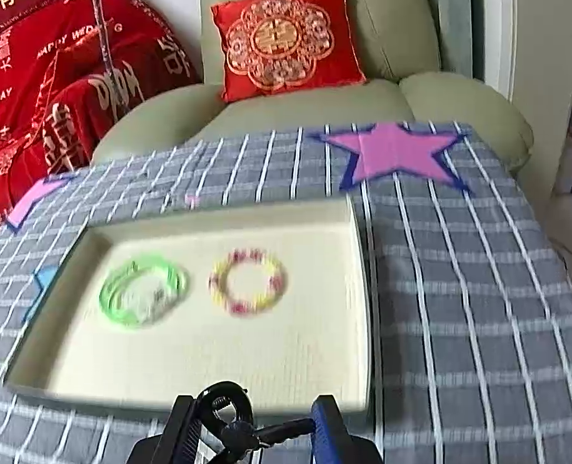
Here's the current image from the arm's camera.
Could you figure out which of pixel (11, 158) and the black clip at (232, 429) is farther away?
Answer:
pixel (11, 158)
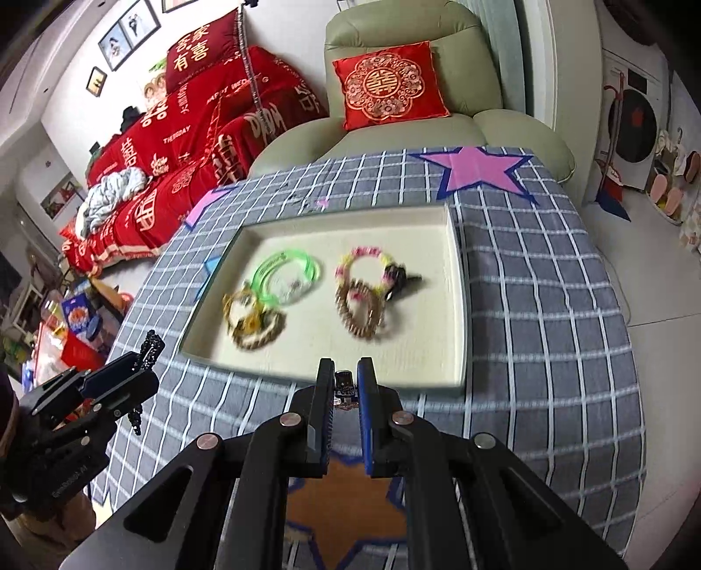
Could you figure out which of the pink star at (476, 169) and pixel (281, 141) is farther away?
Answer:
pixel (281, 141)
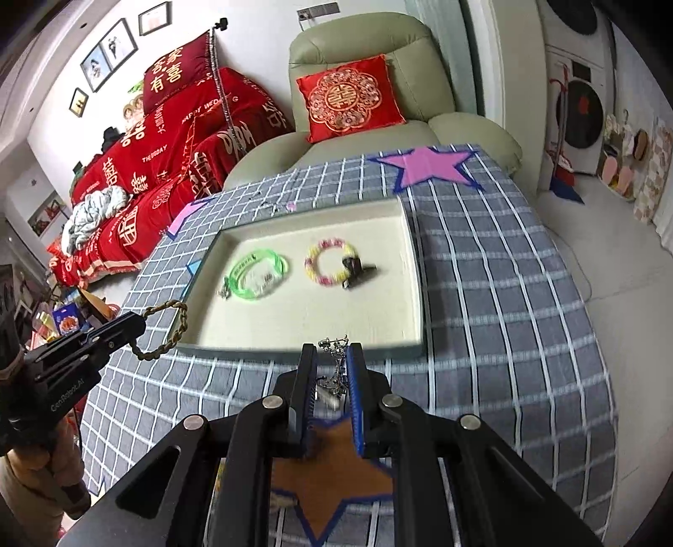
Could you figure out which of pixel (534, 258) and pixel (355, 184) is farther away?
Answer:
pixel (355, 184)
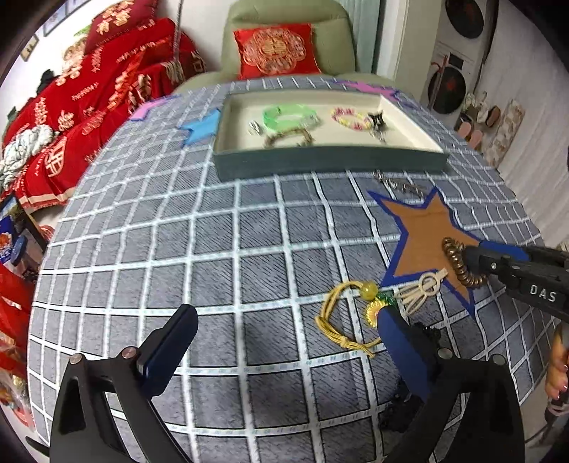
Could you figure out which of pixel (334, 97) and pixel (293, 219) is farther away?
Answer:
pixel (334, 97)
